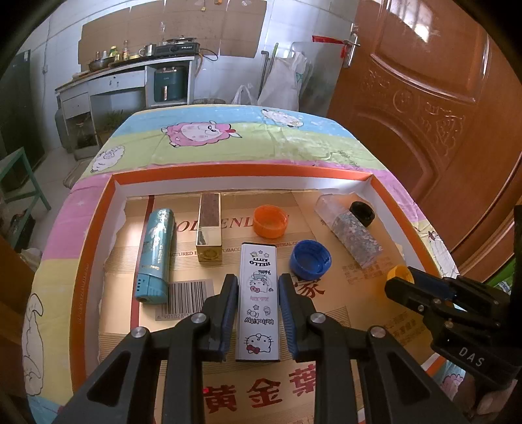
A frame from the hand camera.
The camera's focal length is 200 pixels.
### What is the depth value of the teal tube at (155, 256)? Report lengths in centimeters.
12.3 cm

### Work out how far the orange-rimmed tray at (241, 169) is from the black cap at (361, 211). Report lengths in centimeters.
13.4 cm

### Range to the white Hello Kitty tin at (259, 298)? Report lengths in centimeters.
11.3 cm

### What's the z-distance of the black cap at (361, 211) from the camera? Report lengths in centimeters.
19.8 cm

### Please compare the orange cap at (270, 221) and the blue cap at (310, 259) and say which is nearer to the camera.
the blue cap

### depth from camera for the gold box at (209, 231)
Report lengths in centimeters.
13.8 cm

